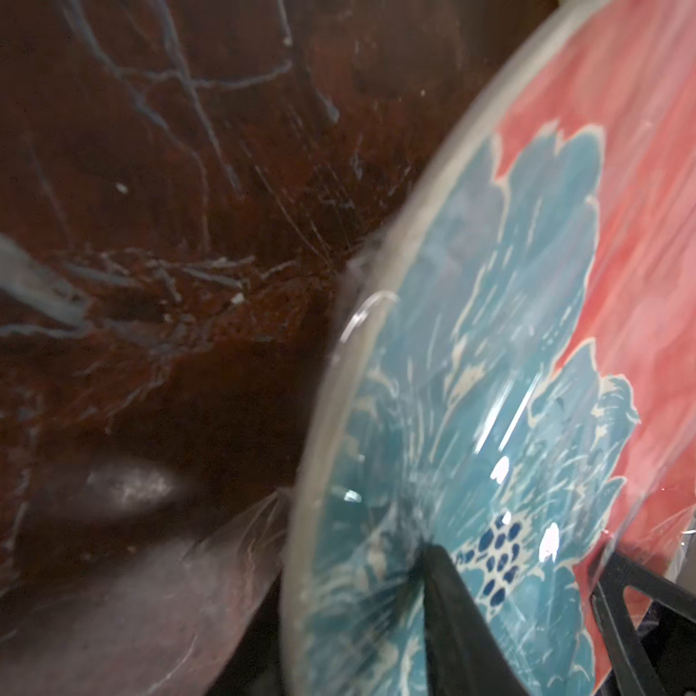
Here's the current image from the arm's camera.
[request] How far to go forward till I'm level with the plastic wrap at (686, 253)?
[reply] Roughly 6 cm.
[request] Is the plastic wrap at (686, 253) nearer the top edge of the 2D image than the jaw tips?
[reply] Yes.
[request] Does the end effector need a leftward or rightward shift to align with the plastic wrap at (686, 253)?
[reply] Confirmed: right.
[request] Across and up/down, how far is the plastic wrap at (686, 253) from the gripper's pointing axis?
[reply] It's 10 cm right and 6 cm up.
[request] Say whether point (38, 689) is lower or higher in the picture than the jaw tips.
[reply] In the picture, point (38, 689) appears lower than the jaw tips.
